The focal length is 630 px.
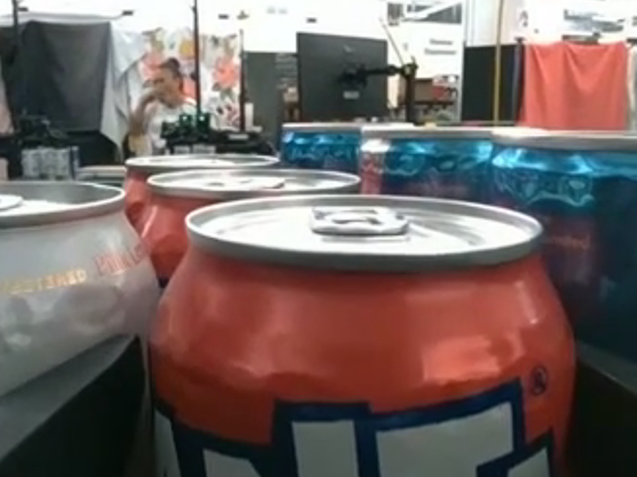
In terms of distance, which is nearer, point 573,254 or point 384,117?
point 573,254

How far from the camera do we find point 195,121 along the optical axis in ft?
10.047

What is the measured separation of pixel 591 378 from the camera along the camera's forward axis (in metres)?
0.093

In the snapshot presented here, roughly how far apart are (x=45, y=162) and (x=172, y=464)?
9.246 feet

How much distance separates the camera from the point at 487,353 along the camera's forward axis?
7.9 centimetres

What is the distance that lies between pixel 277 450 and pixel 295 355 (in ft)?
0.038

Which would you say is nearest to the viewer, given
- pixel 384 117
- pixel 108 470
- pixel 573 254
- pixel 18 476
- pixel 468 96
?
pixel 18 476

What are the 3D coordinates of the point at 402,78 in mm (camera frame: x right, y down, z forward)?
(466, -899, 3606)

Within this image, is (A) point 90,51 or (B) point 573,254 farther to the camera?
(A) point 90,51

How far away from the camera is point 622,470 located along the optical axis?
0.283 feet

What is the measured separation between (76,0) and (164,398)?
4150 millimetres

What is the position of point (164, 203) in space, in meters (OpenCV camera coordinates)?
(-0.036, -0.008, 0.147)

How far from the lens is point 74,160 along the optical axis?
2.726 meters

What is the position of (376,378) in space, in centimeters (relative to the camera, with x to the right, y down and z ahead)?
(0.7, 1.6, 7.4)

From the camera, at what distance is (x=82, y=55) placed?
144.62 inches

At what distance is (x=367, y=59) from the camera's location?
334.3cm

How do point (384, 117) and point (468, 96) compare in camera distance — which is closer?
point (384, 117)

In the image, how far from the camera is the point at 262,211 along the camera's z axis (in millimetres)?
105

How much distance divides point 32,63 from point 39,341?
4.047m

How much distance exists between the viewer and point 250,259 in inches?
3.19

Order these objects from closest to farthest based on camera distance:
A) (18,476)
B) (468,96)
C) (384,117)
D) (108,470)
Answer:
(18,476), (108,470), (384,117), (468,96)

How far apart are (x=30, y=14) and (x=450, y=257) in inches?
166.92
